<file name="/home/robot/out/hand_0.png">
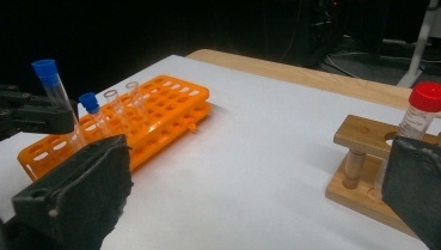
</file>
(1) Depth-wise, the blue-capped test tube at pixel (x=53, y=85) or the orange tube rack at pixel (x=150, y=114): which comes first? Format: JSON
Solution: {"estimate": "blue-capped test tube"}
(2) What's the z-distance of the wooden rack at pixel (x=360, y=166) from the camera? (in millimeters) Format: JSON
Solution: {"estimate_mm": 229}
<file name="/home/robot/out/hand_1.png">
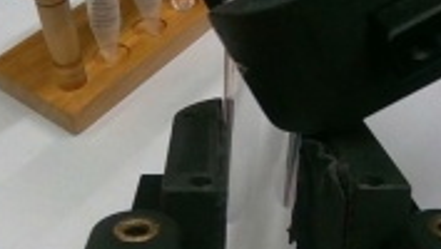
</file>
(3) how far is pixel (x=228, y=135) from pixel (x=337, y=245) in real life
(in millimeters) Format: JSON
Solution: {"estimate_mm": 23}
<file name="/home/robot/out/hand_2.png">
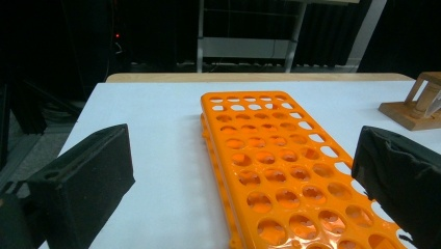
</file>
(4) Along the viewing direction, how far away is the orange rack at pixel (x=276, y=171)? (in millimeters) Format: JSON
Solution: {"estimate_mm": 192}
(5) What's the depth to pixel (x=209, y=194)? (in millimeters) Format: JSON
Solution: {"estimate_mm": 225}
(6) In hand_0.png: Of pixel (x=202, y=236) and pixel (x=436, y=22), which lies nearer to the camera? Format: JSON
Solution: {"estimate": "pixel (x=202, y=236)"}
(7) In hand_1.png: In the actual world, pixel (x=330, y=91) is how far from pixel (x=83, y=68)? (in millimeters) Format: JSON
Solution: {"estimate_mm": 206}
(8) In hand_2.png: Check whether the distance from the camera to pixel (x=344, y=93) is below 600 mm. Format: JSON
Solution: {"estimate": true}
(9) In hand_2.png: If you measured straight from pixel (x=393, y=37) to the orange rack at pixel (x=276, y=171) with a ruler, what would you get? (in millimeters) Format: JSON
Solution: {"estimate_mm": 1484}
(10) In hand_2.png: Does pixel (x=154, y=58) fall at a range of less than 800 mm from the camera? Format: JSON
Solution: {"estimate": false}
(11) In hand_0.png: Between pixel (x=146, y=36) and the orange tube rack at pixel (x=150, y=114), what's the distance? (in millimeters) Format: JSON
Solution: {"estimate_mm": 1052}
